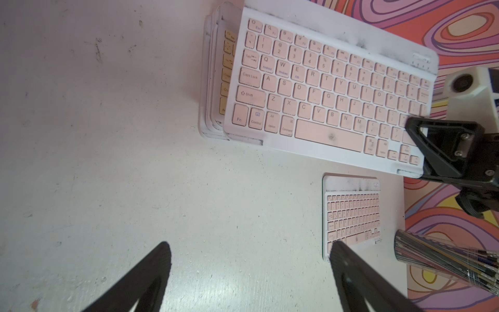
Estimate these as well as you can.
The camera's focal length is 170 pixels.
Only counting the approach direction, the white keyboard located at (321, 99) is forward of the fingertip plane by 12.6 centimetres.
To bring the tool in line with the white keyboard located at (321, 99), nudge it right.
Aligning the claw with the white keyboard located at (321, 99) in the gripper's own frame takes 7.5 centimetres to the right and 5.3 centimetres up.
